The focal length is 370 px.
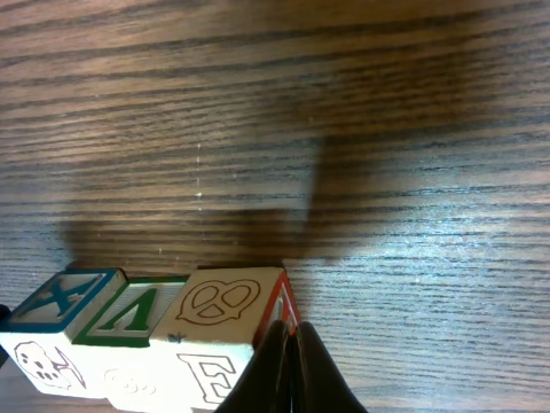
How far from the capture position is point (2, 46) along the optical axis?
10.1 cm

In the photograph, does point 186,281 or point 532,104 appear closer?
point 532,104

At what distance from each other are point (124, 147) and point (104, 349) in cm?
5.7

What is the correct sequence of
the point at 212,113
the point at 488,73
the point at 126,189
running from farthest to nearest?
the point at 126,189
the point at 212,113
the point at 488,73

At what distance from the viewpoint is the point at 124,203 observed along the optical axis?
117 millimetres

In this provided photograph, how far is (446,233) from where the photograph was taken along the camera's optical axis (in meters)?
0.093

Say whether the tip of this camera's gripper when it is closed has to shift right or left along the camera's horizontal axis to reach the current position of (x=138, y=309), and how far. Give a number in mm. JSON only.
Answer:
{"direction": "left", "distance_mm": 47}

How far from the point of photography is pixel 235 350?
90 millimetres

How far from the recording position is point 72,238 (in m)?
0.132

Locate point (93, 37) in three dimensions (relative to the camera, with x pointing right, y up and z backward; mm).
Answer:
(-45, 42, -93)

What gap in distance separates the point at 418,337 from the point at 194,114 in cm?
9.3

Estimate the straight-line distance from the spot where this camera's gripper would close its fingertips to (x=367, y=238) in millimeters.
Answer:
34

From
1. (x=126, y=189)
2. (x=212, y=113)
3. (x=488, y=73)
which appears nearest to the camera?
(x=488, y=73)

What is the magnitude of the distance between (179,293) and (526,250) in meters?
0.095

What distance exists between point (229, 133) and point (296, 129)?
1.8cm

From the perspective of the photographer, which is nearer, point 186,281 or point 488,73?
point 488,73

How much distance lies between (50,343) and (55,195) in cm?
4.6

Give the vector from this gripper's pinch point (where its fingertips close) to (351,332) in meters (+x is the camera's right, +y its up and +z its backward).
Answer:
(0.021, -0.006, -0.024)

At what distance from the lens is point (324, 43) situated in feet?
0.258

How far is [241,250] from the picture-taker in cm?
11.4

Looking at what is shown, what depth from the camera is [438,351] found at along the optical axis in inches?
4.45

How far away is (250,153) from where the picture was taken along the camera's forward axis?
0.317ft

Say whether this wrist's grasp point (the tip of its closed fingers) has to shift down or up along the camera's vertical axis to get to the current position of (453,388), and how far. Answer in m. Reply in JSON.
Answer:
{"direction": "down", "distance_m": 0.025}

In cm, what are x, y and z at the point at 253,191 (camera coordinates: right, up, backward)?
(-0.6, 0.4, -10.2)

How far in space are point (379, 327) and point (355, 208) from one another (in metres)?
0.043

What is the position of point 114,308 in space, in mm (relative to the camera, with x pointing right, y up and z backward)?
(-52, -33, -122)

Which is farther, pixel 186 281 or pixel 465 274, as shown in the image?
pixel 186 281
